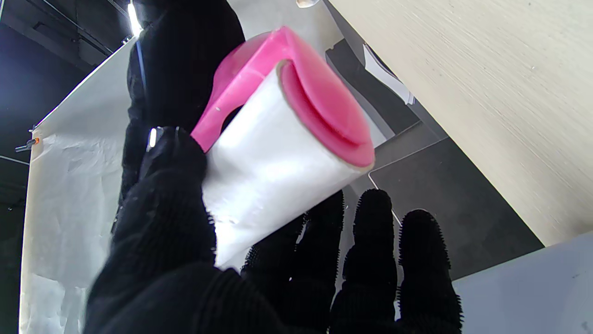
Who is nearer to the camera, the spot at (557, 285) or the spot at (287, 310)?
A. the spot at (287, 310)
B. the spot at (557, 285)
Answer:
A.
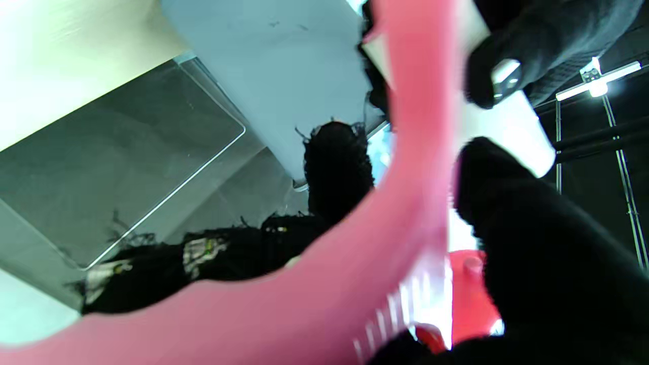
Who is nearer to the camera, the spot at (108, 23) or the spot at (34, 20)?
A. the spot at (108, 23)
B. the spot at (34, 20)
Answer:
B.
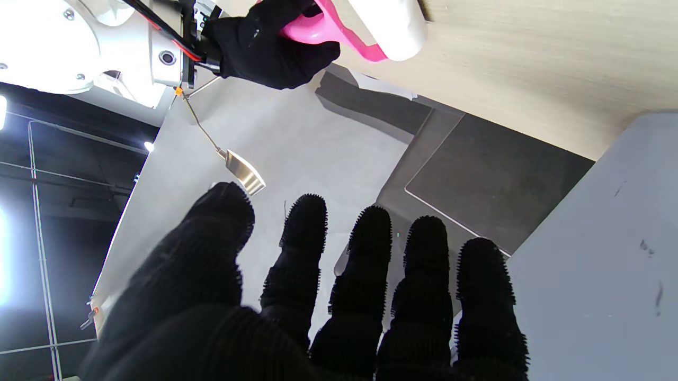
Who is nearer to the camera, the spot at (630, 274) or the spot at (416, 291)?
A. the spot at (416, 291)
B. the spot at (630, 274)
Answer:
A.
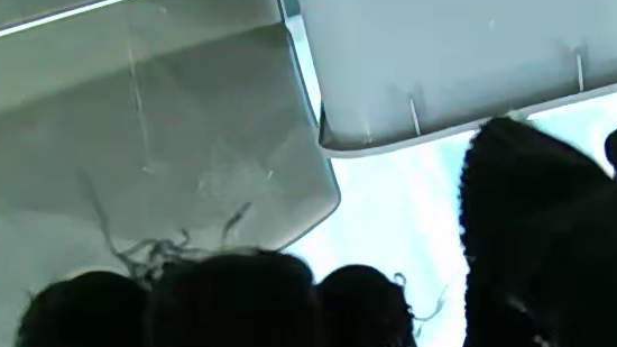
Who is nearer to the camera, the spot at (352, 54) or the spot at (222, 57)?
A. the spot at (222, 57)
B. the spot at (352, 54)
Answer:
B.
